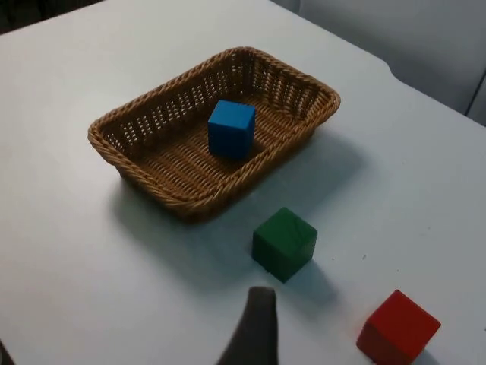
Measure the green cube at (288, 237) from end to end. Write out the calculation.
Physical size ~ 7.0 cm
Edge pixels: (262, 267), (304, 220)
Size in pixels = sqrt((304 - 262)**2 + (267 - 220)**2) = 63 px
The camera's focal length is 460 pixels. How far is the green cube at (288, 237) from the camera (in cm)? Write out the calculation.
Distance from the camera = focal length * physical size / size in pixels = 460 * 7.0 / 63 = 51.1 cm
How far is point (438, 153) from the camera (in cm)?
66.4
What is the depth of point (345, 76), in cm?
78.5
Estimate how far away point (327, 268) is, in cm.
52.2
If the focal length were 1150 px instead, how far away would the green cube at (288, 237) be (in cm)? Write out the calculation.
Distance from the camera = focal length * physical size / size in pixels = 1150 * 7.0 / 63 = 127.8 cm
